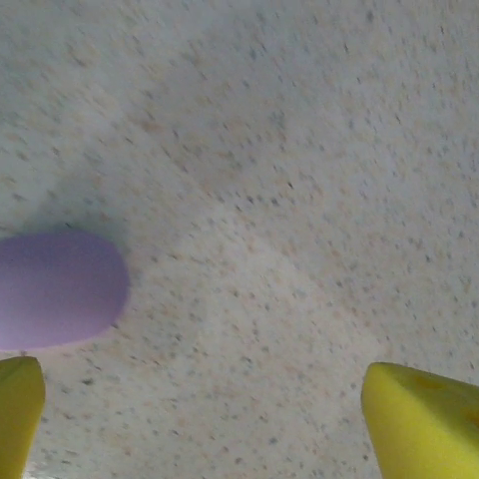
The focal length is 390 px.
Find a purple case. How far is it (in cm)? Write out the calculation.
Location: (40, 289)
Edges: (29, 233), (49, 347)
Size in the image = √((49 − 29)² + (347 − 233)²) = 116 px
True size ≈ 4.1 cm
Distance from the camera = focal length × true size / size in the image = 390 × 4.1 / 116 = 13.8 cm
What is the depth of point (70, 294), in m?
0.138
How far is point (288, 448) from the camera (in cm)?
18.6
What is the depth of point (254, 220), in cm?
18.1
